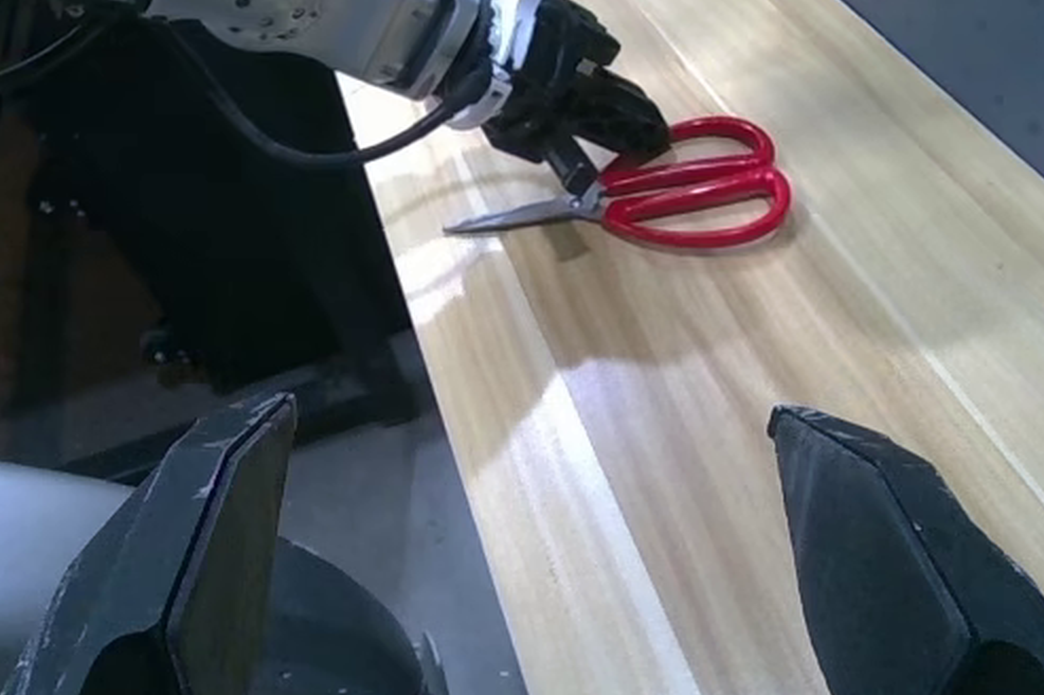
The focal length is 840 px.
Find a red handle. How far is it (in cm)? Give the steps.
Pixel: (627, 215)
Edge pixels: (621, 235), (791, 196)
Size in pixels = √((791 − 621)² + (235 − 196)²) = 174 px
Actual size ≈ 7.8 cm
Depth = focal length × actual size / size in pixels = 840 × 7.8 / 174 = 37.7 cm
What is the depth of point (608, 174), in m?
0.415
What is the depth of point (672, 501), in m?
0.317
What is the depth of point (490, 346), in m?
0.378
